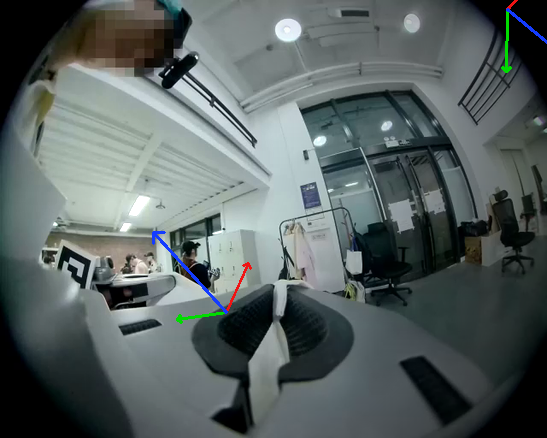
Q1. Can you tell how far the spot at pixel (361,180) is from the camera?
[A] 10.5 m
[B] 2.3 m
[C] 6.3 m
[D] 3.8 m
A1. B

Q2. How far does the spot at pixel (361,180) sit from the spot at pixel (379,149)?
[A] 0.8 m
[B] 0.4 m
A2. A

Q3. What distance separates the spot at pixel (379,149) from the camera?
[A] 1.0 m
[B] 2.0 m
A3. B

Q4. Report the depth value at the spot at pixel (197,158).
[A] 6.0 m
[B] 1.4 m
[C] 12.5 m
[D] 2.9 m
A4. B

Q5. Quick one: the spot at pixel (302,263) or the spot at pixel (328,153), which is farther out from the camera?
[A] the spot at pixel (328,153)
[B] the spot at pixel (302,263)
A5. A

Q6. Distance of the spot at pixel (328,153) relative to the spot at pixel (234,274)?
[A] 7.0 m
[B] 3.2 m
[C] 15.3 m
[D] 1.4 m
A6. B

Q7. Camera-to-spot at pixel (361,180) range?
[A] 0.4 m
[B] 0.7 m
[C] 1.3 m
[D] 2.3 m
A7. D

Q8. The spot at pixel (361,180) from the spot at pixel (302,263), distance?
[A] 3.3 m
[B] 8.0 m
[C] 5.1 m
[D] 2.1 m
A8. D

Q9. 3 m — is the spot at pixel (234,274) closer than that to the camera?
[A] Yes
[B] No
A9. A

